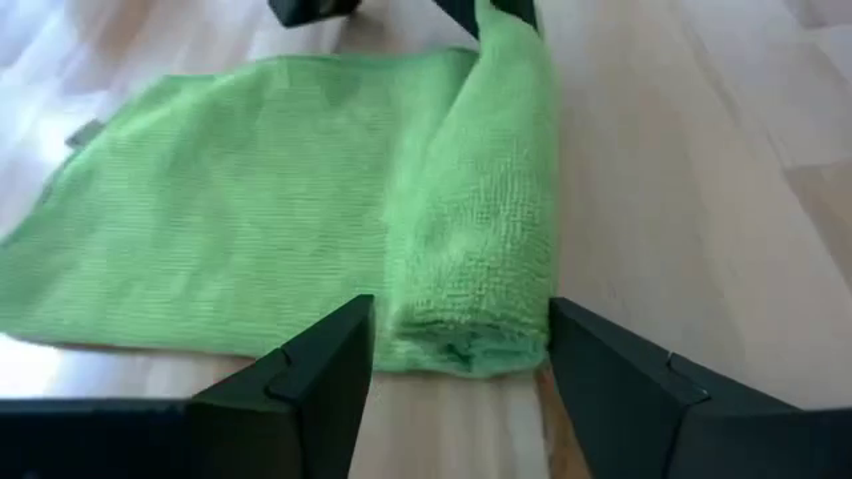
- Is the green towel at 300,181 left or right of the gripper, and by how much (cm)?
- Left 6.3 cm.
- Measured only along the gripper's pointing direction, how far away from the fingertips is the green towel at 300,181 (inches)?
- Approx. 3.0 in.
